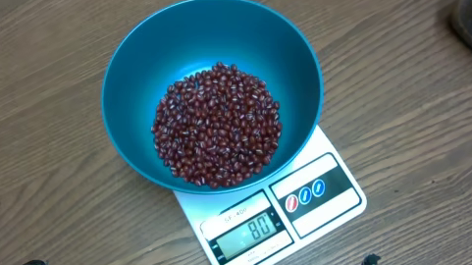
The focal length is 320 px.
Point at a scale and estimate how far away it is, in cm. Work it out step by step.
Pixel: (257, 223)
Endpoints: (199, 242), (345, 165)
Span in the image = √((345 - 199)² + (242 - 165)²) = 165 px
Actual span ≈ 15.2 cm
Distance = focal length · actual span / span in the image = 320 · 15.2 / 165 = 29.5 cm
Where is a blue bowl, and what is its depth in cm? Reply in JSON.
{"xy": [209, 29], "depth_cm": 28.7}
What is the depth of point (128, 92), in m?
0.274
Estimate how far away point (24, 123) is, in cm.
36.5
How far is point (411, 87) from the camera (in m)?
0.334
